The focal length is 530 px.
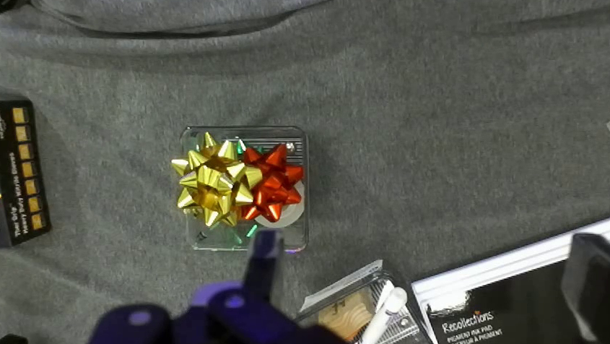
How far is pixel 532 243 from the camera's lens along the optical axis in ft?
1.553

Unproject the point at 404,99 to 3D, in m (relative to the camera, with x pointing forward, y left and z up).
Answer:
(0.471, -0.089, 0.064)

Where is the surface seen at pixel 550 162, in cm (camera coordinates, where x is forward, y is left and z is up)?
(46.1, -21.8, 0.9)

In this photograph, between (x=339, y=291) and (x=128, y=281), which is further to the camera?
(x=128, y=281)

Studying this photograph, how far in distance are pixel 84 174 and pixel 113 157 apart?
37 mm

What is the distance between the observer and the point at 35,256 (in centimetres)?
55.2

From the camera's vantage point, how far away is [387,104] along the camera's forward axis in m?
0.474

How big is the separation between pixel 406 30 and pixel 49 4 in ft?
1.055

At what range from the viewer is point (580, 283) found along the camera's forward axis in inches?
5.83

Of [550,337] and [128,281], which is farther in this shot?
[128,281]

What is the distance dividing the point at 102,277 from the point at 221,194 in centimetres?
20.7

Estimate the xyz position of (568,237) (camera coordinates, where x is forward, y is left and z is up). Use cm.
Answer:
(46.3, -23.7, -5.9)

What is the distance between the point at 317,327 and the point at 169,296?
18.52 inches

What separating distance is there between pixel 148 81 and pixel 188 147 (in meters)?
0.072

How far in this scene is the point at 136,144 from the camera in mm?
518

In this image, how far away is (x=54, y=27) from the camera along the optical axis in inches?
20.09

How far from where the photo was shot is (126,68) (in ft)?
1.662

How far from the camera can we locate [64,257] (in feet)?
1.795

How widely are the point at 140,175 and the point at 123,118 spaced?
56mm

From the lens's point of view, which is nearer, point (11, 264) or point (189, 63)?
point (189, 63)

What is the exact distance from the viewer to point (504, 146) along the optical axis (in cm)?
46.5

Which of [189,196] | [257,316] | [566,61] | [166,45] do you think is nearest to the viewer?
[257,316]

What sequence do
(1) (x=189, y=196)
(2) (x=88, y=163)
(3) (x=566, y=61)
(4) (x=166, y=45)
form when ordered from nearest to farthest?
1. (1) (x=189, y=196)
2. (3) (x=566, y=61)
3. (4) (x=166, y=45)
4. (2) (x=88, y=163)
